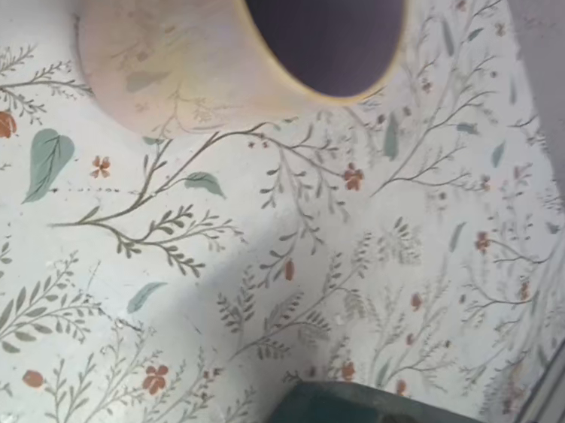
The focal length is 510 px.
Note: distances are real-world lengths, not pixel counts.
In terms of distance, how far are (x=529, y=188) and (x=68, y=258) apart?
17.34 inches

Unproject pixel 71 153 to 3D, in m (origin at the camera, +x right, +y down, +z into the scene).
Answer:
(-0.099, -0.025, 0.219)

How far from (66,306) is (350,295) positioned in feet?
0.636

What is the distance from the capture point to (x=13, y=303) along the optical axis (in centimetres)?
20.3

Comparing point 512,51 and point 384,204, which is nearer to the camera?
point 384,204

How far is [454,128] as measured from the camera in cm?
44.4

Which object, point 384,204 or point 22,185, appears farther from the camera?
point 384,204

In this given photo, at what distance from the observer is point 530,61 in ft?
1.925

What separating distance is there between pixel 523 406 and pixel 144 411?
379 mm

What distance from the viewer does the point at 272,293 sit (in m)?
0.308

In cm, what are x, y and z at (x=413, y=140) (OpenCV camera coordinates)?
(9.1, -5.1, 40.5)

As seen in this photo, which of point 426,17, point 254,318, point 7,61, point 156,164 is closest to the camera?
point 7,61

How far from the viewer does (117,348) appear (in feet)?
0.784

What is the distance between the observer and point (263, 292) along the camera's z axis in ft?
0.993

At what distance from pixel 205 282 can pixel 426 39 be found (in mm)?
266

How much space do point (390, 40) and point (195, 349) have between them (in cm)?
17.1

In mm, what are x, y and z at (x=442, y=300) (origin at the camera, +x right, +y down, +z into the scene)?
(113, 60, 428)

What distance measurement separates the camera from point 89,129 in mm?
225

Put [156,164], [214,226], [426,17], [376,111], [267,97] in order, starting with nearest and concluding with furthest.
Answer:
1. [267,97]
2. [156,164]
3. [214,226]
4. [376,111]
5. [426,17]

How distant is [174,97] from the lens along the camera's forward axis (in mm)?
187

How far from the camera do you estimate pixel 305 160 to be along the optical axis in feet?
1.071

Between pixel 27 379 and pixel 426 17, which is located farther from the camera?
pixel 426 17

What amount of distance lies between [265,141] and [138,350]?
13.2 centimetres
